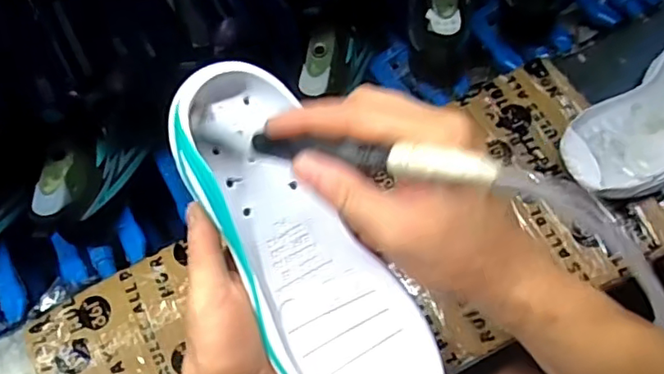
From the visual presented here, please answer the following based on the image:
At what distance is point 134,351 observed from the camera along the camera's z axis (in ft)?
1.71

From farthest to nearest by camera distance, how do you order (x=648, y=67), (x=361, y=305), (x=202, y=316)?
1. (x=648, y=67)
2. (x=361, y=305)
3. (x=202, y=316)

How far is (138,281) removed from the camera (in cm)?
55.0

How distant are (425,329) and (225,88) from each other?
0.622 ft

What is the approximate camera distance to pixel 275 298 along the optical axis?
0.35 metres

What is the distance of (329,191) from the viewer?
0.936 feet

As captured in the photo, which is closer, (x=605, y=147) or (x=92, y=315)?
(x=92, y=315)

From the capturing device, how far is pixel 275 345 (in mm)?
337

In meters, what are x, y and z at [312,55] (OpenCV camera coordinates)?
(-0.022, -0.132, 0.611)

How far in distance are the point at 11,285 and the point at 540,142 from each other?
1.897ft

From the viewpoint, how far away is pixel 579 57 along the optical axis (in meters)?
0.69

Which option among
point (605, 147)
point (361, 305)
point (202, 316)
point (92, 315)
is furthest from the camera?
point (605, 147)

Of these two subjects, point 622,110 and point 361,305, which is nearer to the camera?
point 361,305

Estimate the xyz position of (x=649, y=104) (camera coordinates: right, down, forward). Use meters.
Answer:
(0.321, -0.081, 0.626)

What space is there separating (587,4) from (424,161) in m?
0.62

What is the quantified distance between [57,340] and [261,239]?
297mm

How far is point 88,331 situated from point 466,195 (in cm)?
41.1

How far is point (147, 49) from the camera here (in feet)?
2.90

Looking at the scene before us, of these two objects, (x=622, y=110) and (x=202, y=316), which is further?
(x=622, y=110)

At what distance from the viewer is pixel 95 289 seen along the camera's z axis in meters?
0.55

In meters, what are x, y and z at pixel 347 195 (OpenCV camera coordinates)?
(0.007, 0.005, 0.280)

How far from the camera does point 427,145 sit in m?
0.27

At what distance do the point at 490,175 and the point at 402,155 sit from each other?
0.04 meters
